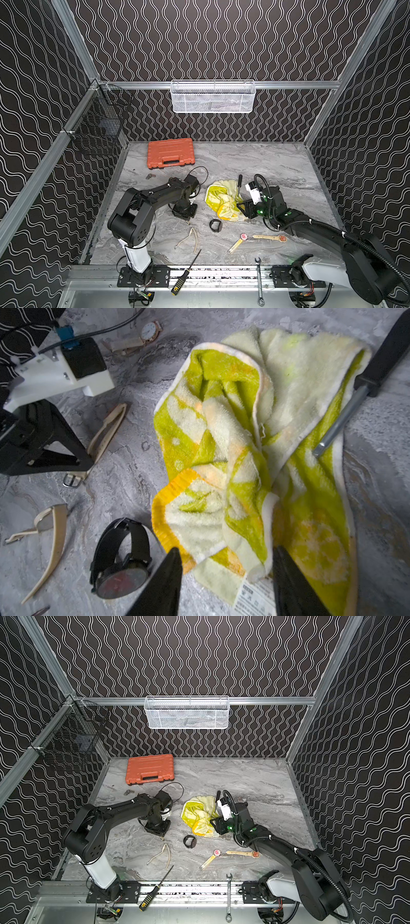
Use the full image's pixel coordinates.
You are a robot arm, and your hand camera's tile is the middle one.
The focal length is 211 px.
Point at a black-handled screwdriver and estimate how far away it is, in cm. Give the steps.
Position in the image: (392, 352)
Edge pixels: (361, 373), (380, 387)
Span in the image = sqrt((380 - 361)**2 + (387 - 373)**2) = 24 px
Real span ~ 1.8 cm
Distance = focal length * real span / span in the image = 211 * 1.8 / 24 = 15.8 cm
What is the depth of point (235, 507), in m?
0.15
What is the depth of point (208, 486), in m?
0.19
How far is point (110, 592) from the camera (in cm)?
18.0
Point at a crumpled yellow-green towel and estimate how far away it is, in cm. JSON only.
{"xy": [245, 438], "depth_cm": 16.6}
